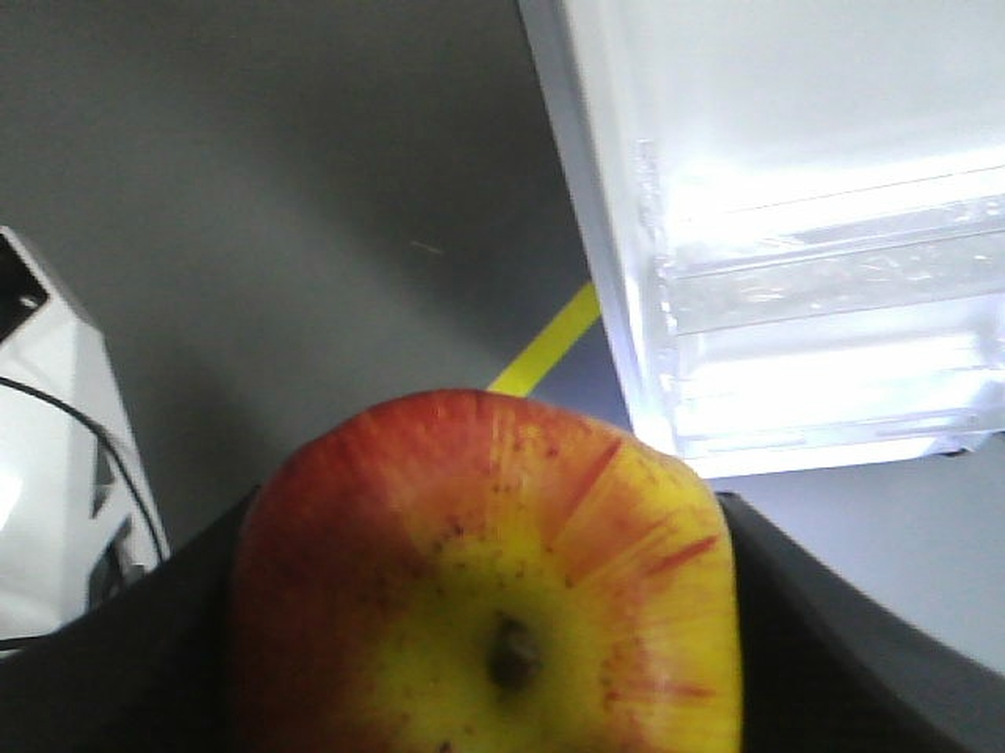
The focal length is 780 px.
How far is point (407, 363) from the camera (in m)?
1.313
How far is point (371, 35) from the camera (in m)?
1.686
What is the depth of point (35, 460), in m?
0.498
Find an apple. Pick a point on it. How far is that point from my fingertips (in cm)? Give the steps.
Where the fingertips would meet: pixel (498, 545), depth ~ 12.0 cm
Apple: pixel (487, 549), depth ~ 8.5 cm
Forward = object depth - fingertip depth = 8.5 - 12.0 = -3.5 cm
Right of the fingertips ~ -0.1 cm
Down from the fingertips ~ -0.8 cm
Total distance = sqrt(forward**2 + right**2 + down**2) = sqrt((-3.5)**2 + (-0.1)**2 + (-0.8)**2) = 3.6 cm
